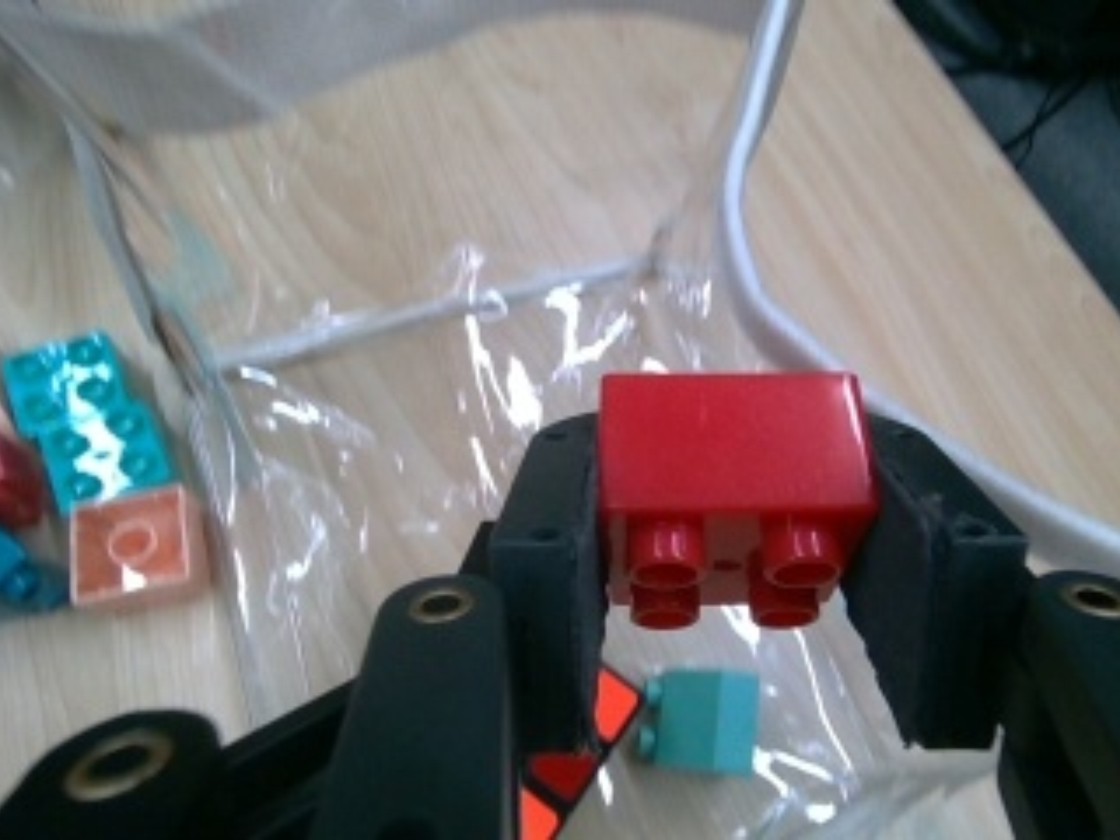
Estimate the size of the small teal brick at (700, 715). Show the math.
True size ~ 2.9 cm
Edge pixels: (696, 771), (704, 674)
Size in pixels = sqrt((704 - 696)**2 + (771 - 674)**2) = 97 px
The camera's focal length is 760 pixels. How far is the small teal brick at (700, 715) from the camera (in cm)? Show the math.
Distance = focal length * true size / size in pixels = 760 * 2.9 / 97 = 22.7 cm
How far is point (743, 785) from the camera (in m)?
0.265
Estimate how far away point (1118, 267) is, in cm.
133.5
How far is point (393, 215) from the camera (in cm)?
32.9
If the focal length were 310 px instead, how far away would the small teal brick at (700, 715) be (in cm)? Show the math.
Distance = focal length * true size / size in pixels = 310 * 2.9 / 97 = 9.3 cm
